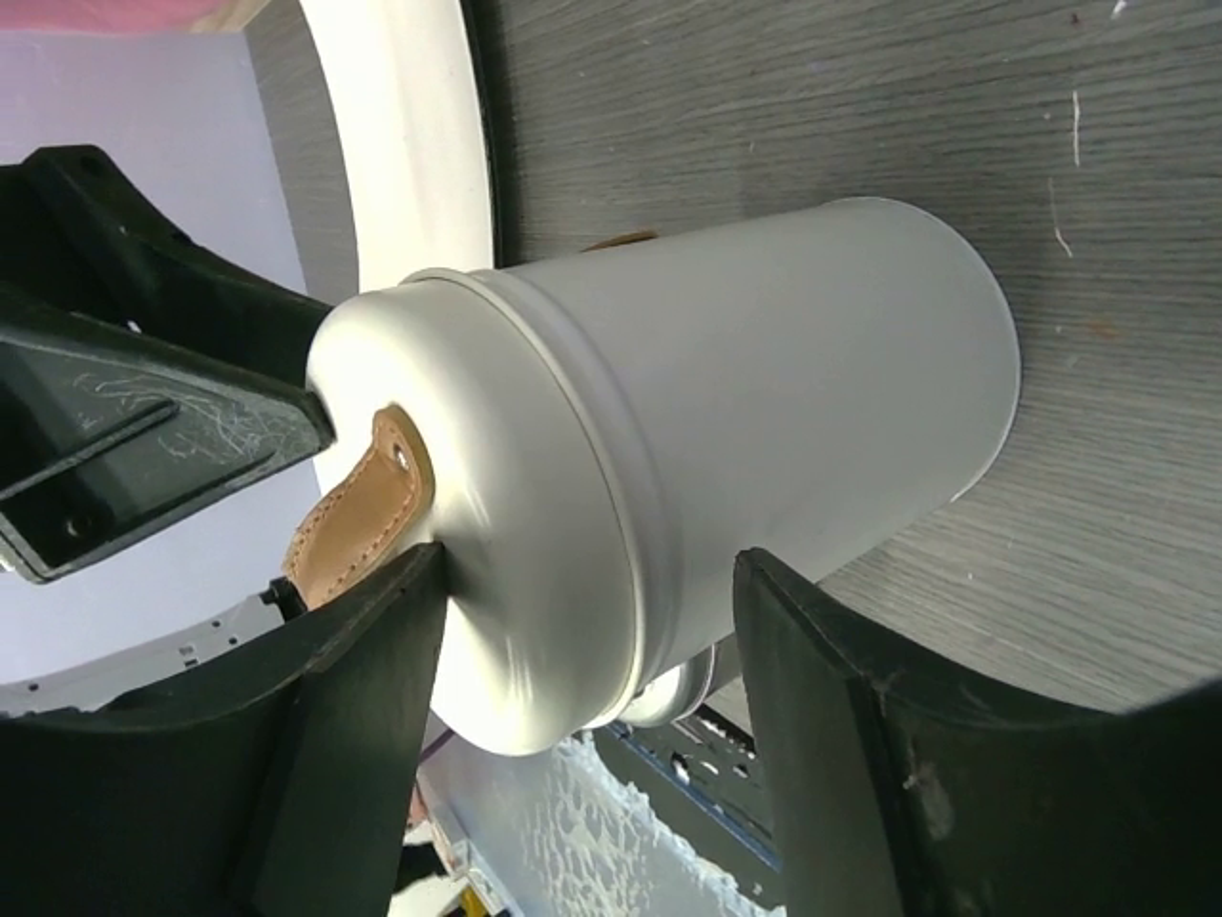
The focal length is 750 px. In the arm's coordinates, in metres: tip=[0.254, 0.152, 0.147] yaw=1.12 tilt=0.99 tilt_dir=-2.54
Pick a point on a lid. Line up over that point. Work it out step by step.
Lid: at (541, 621)
Going straight down, the gripper lands at: (964, 403)
Error right in the picture ≈ 0.011 m (measured parallel to the ground, though from here the point appears left of the landing spot)
Error up in the picture ≈ 0.000 m
Picture right, in the arm's axes = (cos(yaw), sin(yaw)) = (cos(1.12), sin(1.12)) = (0.436, 0.900)
Picture up, in the arm's axes = (-sin(yaw), cos(yaw)) = (-0.900, 0.436)
Move = error right * picture right + error up * picture up = 0.011 * (0.436, 0.900) + 0.000 * (-0.900, 0.436) = (0.005, 0.010) m
Goal = tip + move = (0.254, 0.152) + (0.005, 0.010) = (0.259, 0.162) m
Distance to move = sqrt(0.005^2 + 0.010^2) = 0.011 m
Lined up before the move (within 0.02 m)? 0.011 < 0.02, so yes
